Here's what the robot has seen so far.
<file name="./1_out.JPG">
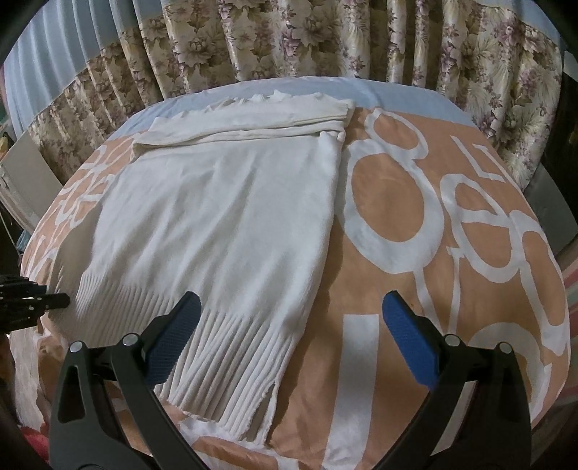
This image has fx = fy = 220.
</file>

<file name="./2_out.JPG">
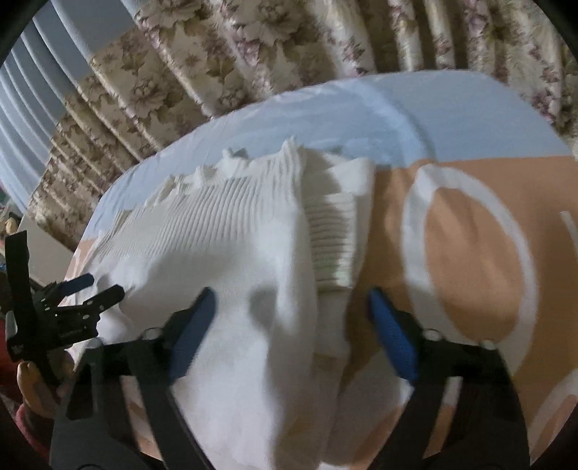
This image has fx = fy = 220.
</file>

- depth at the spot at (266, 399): 10 cm
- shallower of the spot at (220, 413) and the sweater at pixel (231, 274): the spot at (220, 413)
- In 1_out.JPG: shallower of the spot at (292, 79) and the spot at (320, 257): the spot at (320, 257)
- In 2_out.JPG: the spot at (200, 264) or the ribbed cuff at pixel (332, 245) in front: the ribbed cuff at pixel (332, 245)
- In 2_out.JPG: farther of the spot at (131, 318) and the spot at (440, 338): the spot at (131, 318)
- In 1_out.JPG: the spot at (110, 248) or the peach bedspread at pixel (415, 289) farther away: the spot at (110, 248)
